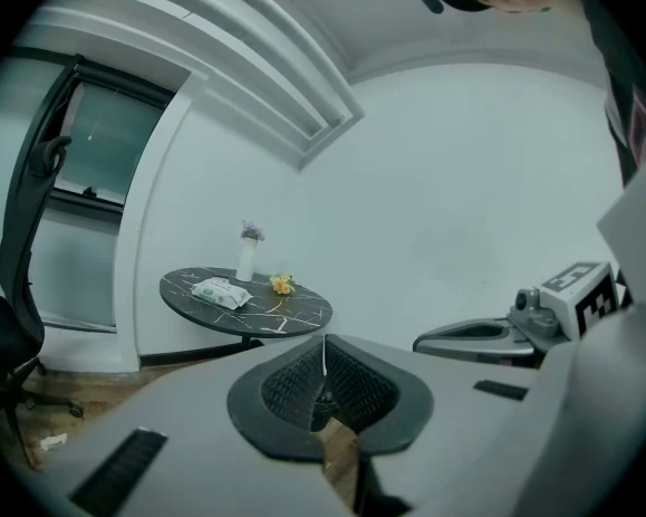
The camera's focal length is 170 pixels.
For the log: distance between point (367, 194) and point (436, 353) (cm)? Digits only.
93.0
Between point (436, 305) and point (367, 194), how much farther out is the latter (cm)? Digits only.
28.1
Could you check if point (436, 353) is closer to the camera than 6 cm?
No
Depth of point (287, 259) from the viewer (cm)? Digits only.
127.3
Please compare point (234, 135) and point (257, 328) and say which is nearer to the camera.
point (257, 328)
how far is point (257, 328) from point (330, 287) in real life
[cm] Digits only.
59.9
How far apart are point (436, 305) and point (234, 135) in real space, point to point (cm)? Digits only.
148.8
